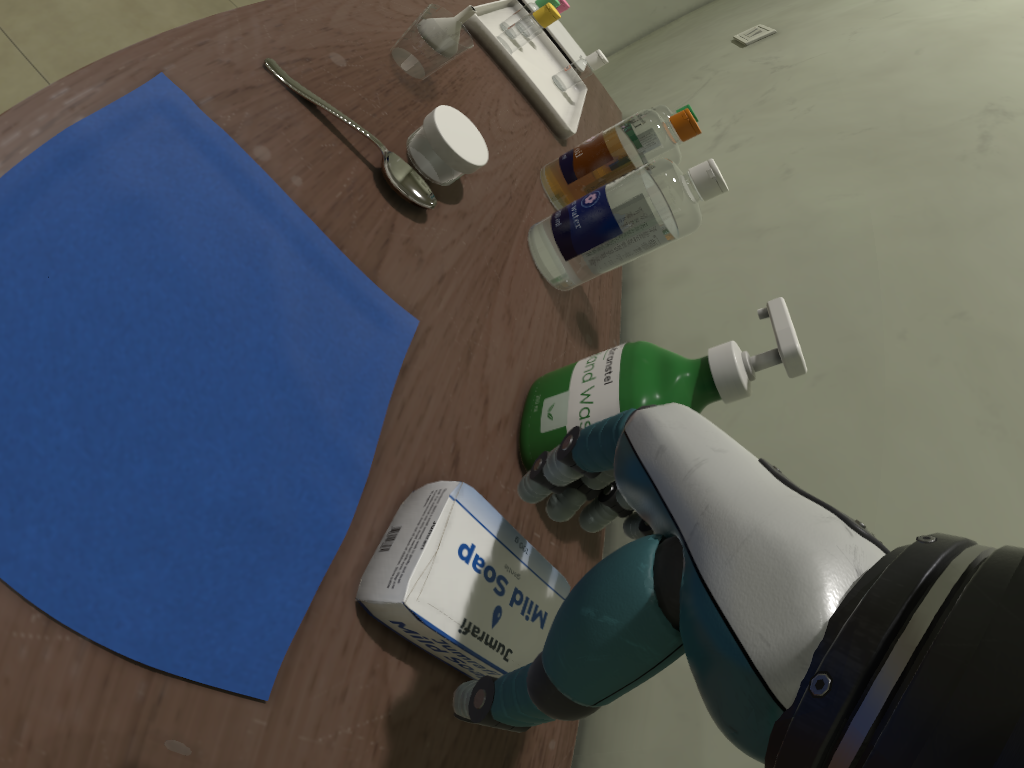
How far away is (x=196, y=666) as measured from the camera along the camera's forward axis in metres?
0.107

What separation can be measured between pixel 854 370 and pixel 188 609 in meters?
0.391

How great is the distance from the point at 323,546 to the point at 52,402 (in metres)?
0.109

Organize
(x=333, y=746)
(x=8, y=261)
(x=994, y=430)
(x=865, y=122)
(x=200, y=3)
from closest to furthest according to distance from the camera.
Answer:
(x=8, y=261), (x=333, y=746), (x=994, y=430), (x=865, y=122), (x=200, y=3)

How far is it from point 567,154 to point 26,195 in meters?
0.422

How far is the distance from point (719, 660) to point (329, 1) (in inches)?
16.73

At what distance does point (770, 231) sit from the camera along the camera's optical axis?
16.62 inches

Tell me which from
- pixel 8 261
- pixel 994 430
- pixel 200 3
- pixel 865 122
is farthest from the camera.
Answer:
pixel 200 3

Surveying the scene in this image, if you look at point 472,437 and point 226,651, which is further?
point 472,437

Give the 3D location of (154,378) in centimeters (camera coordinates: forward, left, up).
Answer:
(12.8, 12.0, 0.2)

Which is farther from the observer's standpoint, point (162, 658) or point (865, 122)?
point (865, 122)

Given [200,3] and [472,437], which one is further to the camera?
[200,3]

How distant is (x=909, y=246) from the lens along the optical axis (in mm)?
291

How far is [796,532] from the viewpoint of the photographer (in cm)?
6.9

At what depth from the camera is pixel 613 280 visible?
1.637ft

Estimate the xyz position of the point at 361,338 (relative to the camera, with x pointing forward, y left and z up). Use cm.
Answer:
(20.7, 6.8, 2.1)

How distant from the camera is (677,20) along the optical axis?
59.94 inches

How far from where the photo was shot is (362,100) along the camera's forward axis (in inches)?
10.21

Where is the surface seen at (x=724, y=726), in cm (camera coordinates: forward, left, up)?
(6.3, -3.8, -6.1)

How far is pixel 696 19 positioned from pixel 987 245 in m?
1.717

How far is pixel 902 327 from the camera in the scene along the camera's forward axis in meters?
0.263

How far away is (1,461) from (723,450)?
19.9 cm

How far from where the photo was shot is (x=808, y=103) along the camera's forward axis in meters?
0.517
